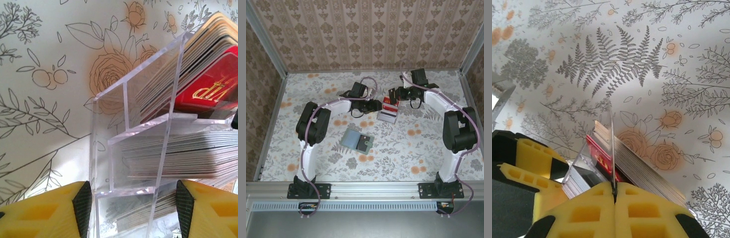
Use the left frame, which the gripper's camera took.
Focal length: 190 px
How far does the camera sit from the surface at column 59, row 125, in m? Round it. Close to 0.11 m.
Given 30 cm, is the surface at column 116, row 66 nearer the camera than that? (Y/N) Y
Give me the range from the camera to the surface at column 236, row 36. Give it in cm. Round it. That's 7 cm.
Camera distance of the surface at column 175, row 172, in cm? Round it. It's 9 cm away.
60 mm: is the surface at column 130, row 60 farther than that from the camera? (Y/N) Y
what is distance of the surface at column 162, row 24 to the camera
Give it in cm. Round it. The camera is 16 cm from the surface at column 162, row 24.
